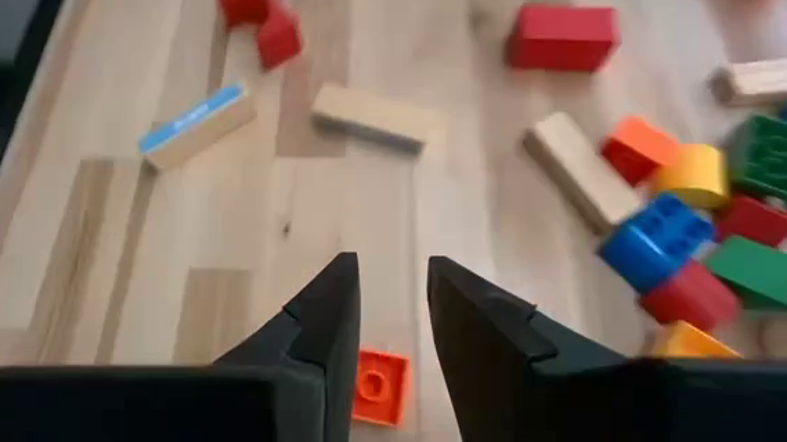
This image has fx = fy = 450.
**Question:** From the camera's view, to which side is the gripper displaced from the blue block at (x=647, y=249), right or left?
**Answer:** left

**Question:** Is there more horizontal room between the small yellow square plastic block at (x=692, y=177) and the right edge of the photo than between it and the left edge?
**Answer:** no

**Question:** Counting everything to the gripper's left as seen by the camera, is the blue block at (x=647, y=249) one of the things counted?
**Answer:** no

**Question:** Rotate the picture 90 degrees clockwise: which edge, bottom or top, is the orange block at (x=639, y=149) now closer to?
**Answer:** bottom

